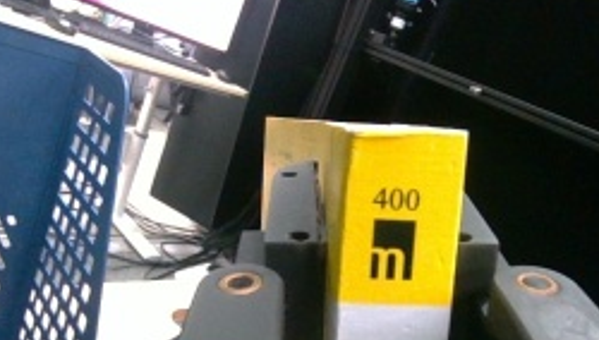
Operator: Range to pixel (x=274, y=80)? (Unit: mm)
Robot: ~1794 mm.
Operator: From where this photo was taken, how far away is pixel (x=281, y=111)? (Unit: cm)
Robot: ~183.7 cm.
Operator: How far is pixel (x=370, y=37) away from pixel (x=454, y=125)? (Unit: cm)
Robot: ~40.0 cm.
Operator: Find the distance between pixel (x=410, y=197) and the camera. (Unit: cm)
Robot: ~7.2 cm.
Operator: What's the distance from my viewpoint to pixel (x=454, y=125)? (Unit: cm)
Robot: ~146.3 cm.
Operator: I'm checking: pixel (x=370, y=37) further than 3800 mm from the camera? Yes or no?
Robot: No.
